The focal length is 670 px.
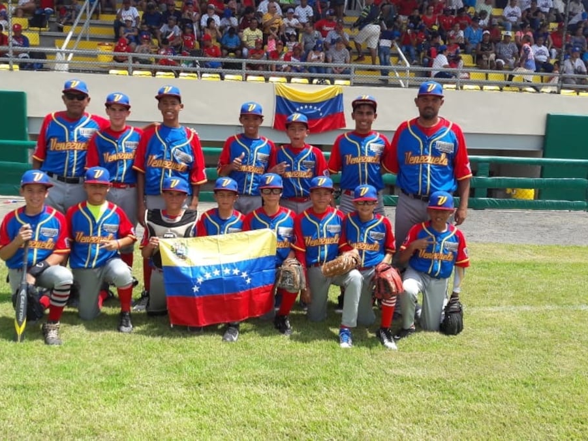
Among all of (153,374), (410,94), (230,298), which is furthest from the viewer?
(410,94)

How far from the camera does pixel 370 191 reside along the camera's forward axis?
19.8 feet

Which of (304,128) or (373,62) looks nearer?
(304,128)

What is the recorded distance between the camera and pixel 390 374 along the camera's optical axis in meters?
5.02

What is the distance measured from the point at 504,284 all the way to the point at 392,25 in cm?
1270

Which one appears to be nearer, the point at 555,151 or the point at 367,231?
the point at 367,231

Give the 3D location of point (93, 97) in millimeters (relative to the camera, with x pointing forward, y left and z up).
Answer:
(14704, 4419, 2713)

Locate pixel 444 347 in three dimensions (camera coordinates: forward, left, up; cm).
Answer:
(570, -128, -108)

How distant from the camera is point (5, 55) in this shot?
50.4ft

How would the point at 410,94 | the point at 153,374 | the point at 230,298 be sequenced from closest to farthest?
1. the point at 153,374
2. the point at 230,298
3. the point at 410,94

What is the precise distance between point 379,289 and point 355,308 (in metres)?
0.28

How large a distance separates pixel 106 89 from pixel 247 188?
9.26 m

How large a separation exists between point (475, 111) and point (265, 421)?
13427 millimetres

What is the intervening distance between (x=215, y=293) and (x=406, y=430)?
2321mm

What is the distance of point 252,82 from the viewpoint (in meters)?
15.2

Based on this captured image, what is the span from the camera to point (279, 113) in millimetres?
15434

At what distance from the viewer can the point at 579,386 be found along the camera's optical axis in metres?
4.91

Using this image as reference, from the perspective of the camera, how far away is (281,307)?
6026 mm

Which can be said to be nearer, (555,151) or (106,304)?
(106,304)

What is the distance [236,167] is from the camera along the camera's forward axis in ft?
21.6

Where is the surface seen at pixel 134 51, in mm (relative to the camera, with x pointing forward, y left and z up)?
(16025, 3841, 4051)

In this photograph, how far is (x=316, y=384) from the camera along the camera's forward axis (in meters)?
4.76

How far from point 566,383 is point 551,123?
12.6 metres
